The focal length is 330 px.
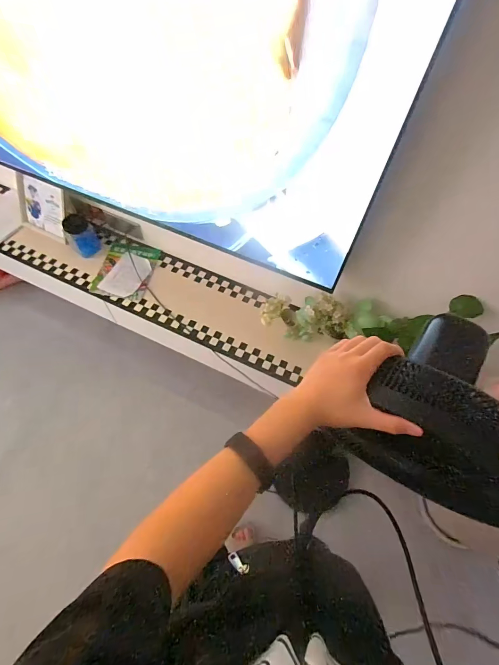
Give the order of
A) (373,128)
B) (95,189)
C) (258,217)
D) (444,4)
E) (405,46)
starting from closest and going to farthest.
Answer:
(444,4) → (405,46) → (373,128) → (258,217) → (95,189)

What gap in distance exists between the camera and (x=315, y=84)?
591 mm

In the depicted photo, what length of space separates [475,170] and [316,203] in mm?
437

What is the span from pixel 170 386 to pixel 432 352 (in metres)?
1.396

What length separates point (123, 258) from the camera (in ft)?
4.506

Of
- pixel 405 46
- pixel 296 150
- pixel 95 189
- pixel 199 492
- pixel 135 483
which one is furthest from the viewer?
pixel 135 483

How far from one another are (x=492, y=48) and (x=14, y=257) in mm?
1706

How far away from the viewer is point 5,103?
990 mm

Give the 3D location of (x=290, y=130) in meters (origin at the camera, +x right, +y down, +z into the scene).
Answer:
(0.084, -0.416, 0.679)

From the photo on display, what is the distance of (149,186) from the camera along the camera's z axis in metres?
1.033

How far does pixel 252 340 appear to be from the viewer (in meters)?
1.241

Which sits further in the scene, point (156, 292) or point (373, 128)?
point (156, 292)

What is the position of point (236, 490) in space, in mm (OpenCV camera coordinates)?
(-15, 173, 359)

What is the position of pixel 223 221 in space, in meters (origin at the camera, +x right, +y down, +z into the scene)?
(-0.077, -0.334, 0.992)

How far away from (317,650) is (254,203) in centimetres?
86.6

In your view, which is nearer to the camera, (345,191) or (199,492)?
(199,492)

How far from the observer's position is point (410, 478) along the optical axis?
0.587 meters

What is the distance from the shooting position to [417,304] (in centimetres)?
108.6

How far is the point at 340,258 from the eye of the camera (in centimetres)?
88.6

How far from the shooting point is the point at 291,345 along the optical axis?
1222 mm

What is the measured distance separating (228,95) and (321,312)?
2.098 ft

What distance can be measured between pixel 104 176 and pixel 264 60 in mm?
681

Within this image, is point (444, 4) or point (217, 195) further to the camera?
point (217, 195)
